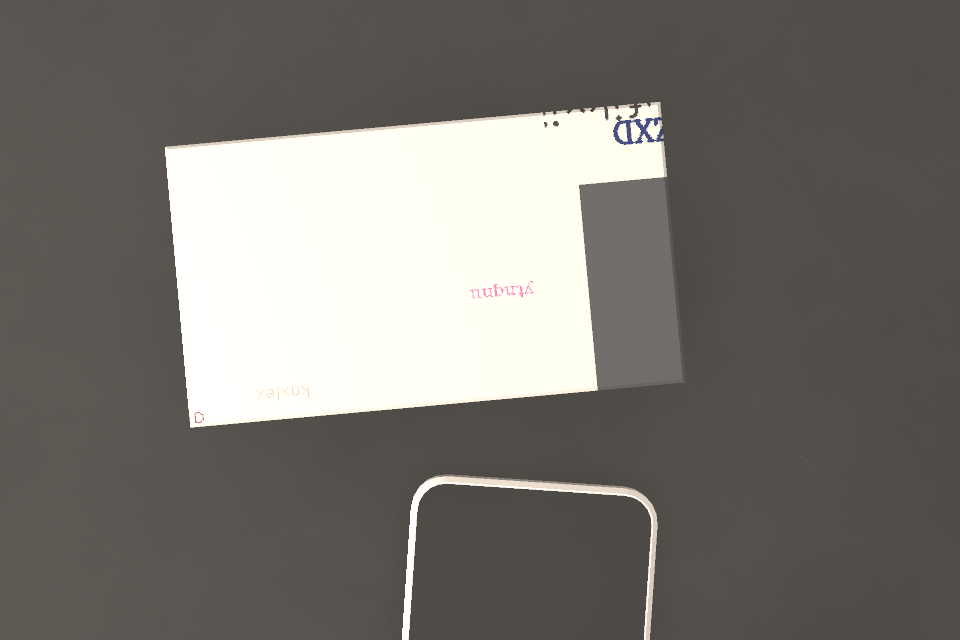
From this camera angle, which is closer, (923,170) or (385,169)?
(385,169)

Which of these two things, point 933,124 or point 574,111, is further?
point 933,124

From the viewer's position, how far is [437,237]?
323 mm

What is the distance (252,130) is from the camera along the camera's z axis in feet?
1.318

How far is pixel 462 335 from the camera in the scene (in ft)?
1.059

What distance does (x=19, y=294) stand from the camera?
40.2 cm

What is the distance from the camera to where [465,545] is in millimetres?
393

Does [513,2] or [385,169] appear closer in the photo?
[385,169]

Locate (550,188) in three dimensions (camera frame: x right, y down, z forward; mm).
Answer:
(17, -32, 323)

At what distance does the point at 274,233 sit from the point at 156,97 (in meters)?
0.103

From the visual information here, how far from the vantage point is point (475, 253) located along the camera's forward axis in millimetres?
323

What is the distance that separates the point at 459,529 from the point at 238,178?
0.425ft

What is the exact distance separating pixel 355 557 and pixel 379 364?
100mm

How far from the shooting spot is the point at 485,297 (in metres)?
0.323

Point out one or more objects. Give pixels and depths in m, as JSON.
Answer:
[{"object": "box", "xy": [425, 264], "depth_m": 0.323}]

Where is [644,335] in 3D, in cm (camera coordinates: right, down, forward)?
(3.9, 0.4, 32.3)

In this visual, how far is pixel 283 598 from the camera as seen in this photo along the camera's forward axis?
1.317 ft

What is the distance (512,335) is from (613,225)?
3.6 centimetres
